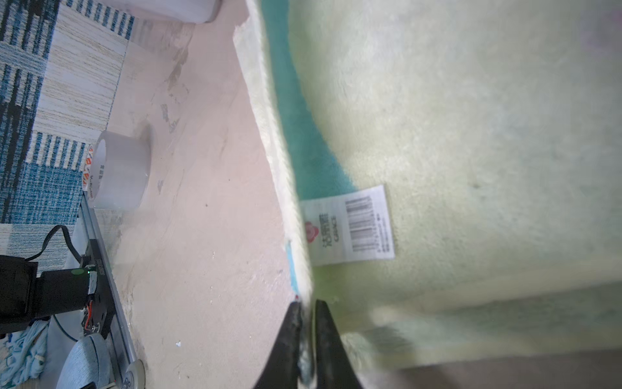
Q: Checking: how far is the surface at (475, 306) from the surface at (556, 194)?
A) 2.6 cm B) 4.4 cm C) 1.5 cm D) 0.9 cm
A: B
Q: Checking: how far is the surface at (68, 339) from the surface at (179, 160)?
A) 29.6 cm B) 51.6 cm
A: B
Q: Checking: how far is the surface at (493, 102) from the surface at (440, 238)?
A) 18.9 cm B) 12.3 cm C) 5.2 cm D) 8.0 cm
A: C
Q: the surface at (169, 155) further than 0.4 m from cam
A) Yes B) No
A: B
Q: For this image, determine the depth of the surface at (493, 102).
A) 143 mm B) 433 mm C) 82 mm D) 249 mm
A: C
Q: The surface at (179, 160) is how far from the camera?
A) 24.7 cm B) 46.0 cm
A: A
